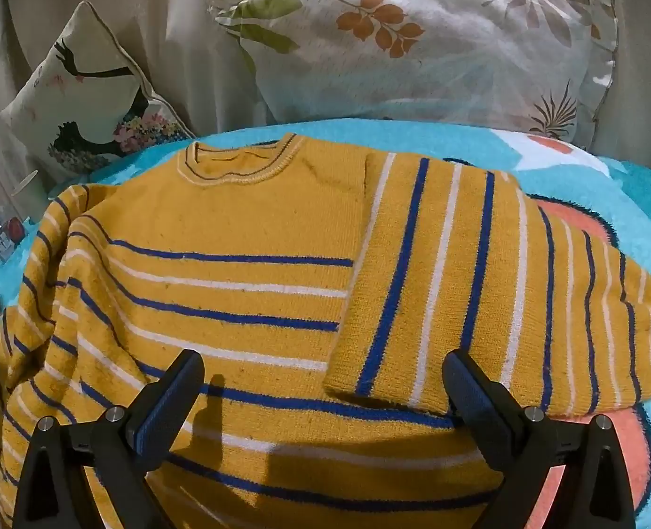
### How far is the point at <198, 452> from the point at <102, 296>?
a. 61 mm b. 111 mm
b

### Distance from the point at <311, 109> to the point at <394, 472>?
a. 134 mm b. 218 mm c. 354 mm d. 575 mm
c

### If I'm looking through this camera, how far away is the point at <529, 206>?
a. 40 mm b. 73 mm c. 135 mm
c

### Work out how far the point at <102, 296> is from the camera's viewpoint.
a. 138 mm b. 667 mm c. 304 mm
a

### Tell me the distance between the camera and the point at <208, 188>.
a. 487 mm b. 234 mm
b

